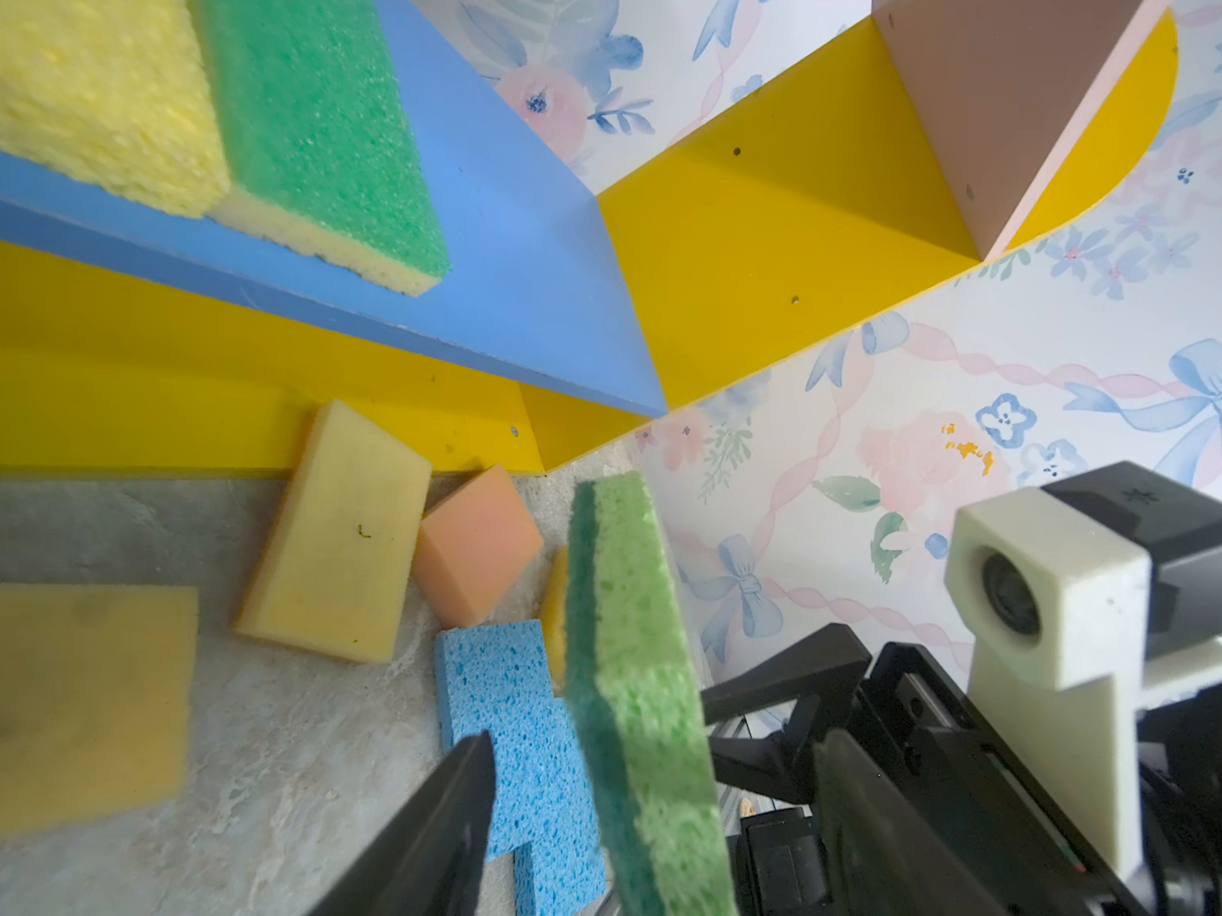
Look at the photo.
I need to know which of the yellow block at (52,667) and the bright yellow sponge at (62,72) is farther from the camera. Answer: yellow block
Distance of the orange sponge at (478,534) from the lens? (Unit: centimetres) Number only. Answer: 35.3
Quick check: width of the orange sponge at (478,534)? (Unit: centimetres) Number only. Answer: 9.7
